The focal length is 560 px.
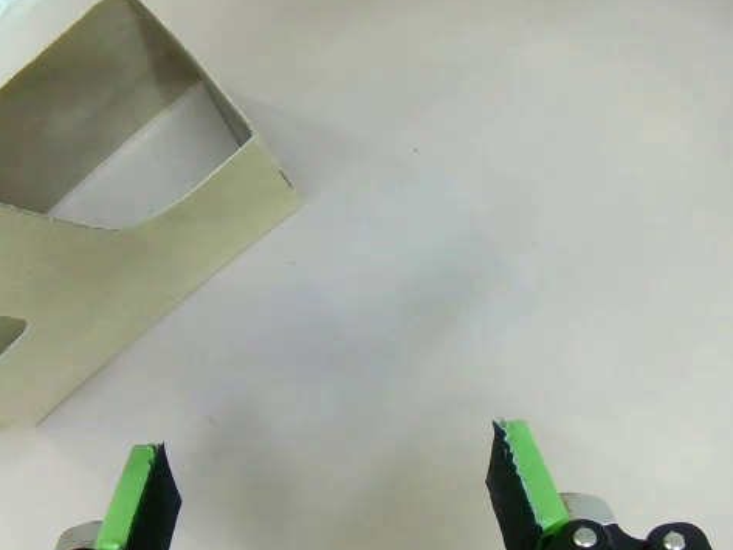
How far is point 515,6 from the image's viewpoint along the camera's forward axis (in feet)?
0.846

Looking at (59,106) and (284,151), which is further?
(284,151)

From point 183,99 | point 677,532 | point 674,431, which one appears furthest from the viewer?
point 183,99

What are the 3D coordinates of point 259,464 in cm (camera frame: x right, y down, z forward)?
(-4.7, 8.5, 23.9)

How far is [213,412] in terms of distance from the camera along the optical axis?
0.797 ft

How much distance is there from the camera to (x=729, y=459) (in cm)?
22.5

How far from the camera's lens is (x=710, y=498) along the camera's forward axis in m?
0.224

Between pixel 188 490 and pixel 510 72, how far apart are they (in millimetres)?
250

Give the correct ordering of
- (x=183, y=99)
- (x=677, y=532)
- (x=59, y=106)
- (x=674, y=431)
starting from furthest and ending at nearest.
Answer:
(x=183, y=99) > (x=674, y=431) > (x=59, y=106) > (x=677, y=532)

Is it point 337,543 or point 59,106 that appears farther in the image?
point 337,543

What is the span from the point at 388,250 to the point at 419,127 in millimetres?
59

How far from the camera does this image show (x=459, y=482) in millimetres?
233

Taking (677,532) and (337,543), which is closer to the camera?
(677,532)

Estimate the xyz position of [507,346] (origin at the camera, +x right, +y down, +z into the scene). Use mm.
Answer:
(62, 31, 239)

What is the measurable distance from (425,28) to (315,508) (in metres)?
0.233

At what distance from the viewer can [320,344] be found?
0.244m

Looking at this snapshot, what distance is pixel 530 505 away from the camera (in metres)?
0.101

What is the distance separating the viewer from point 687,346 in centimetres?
23.4

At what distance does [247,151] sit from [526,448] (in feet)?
0.423

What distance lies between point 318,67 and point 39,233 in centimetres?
16.3

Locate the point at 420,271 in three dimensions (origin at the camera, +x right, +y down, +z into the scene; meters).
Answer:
(0.024, -0.001, 0.245)

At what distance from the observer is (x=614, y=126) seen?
0.813 feet

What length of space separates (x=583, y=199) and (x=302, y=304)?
13.7cm
